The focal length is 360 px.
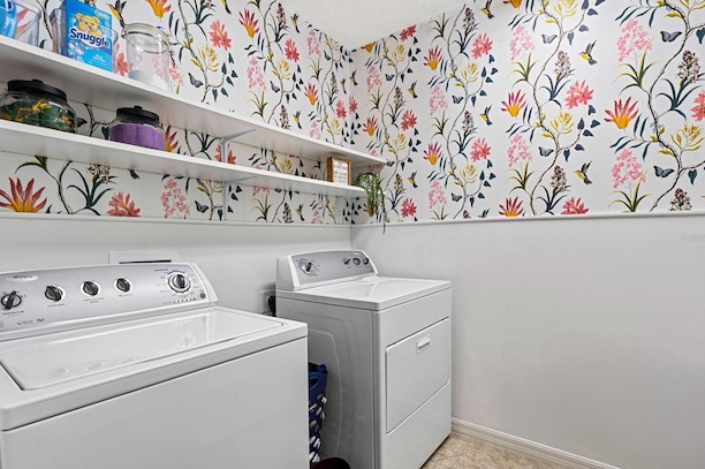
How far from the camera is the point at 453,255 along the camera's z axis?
2093 millimetres

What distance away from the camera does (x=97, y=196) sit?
4.43 feet

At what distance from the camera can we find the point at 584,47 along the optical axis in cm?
170

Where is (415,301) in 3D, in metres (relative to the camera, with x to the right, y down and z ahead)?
(0.29, 0.31, 1.66)

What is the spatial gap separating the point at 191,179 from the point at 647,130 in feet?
6.72

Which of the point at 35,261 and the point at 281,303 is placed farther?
the point at 281,303

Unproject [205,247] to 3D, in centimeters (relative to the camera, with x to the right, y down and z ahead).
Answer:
(-67, 6, 164)

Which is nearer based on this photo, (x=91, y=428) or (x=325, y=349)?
(x=91, y=428)

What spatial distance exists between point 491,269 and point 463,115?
35.1 inches

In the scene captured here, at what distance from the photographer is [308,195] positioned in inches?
87.8

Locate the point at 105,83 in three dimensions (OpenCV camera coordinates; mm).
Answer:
(-795, -485, 1155)

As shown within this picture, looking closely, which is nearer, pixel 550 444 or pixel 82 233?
pixel 82 233

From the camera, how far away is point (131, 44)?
134cm

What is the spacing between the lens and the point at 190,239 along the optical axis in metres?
1.59

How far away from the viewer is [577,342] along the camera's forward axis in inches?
68.1

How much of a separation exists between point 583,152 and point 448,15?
1119 millimetres

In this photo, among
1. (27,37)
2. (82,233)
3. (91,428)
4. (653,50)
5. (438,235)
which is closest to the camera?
(91,428)

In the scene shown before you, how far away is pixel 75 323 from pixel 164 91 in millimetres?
794

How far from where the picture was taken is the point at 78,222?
1.28 meters

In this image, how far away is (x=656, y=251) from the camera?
1548 mm

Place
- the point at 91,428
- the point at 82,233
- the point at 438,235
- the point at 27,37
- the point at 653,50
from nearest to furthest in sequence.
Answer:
the point at 91,428 < the point at 27,37 < the point at 82,233 < the point at 653,50 < the point at 438,235

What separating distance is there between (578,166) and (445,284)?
0.87 m

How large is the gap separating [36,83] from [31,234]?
478 mm
